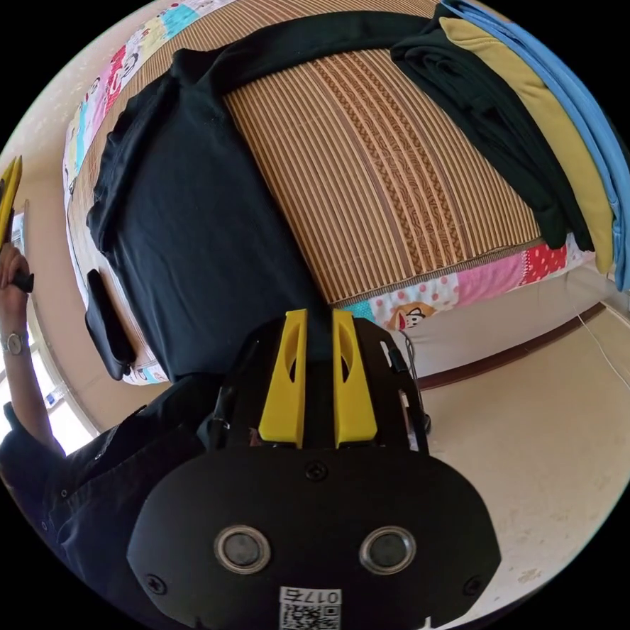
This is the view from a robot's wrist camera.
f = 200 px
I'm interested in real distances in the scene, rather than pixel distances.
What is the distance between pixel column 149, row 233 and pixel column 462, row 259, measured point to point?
Around 22 in, point to point.
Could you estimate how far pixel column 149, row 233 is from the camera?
Depth: 12 in.
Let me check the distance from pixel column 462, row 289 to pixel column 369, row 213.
I get 6 in.
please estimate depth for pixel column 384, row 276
I'd say 10 in.
